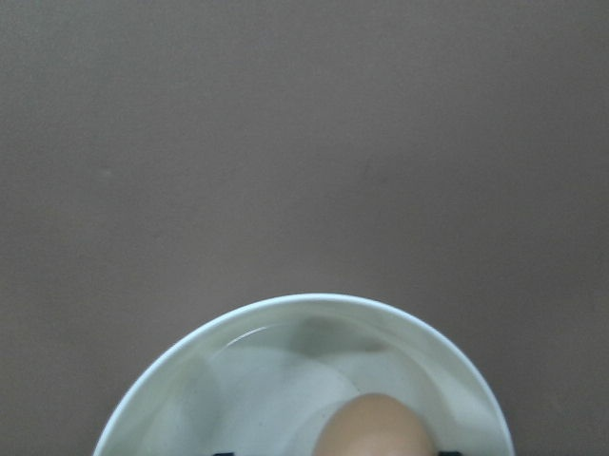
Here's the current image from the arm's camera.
How far does point (263, 283) lie from the point of view of this shot?
A. 0.22 m B. 0.16 m
B
Is point (98, 95) more than 0.073 m from where the picture was taken?
A. Yes B. No
A
What's the depth of point (540, 384) in this frame?
A. 0.17 m B. 0.73 m C. 0.36 m
A
What distance is point (225, 112) from the camera at?
A. 0.04 m B. 0.08 m C. 0.16 m
C
distance camera point (308, 295)
A. 0.24 m B. 0.15 m
B
How far does the camera sit from point (116, 314)?
A. 0.31 m B. 1.30 m C. 0.64 m D. 0.15 m
D
how far away is point (74, 217) from the camera in this shot
A. 0.15 m B. 0.25 m
A
